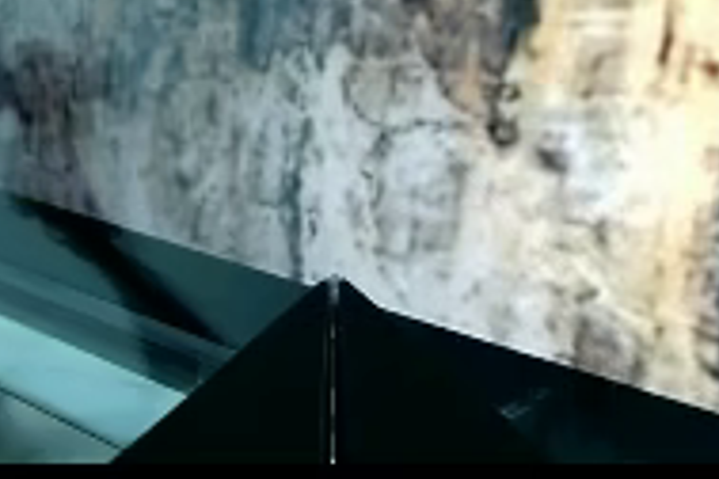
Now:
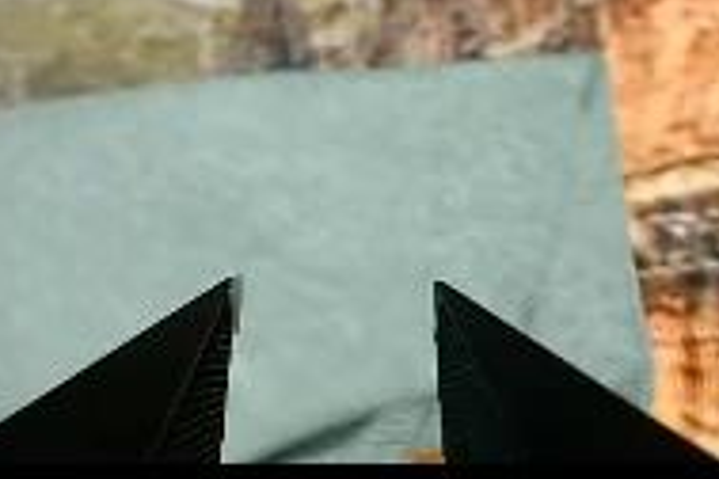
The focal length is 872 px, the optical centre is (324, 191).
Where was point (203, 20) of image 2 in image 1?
out of view
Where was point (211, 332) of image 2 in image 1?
on the gripper
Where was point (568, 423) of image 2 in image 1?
on the gripper
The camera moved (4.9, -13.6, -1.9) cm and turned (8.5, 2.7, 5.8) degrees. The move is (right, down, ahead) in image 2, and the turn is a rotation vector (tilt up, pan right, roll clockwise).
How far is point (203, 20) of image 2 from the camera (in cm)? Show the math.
In image 1: out of view, so can't triangulate
Depth ~ 49.2 cm
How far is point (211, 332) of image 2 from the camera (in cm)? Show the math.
In image 1: it moves with the camera, so can't triangulate
Depth ~ 16.8 cm
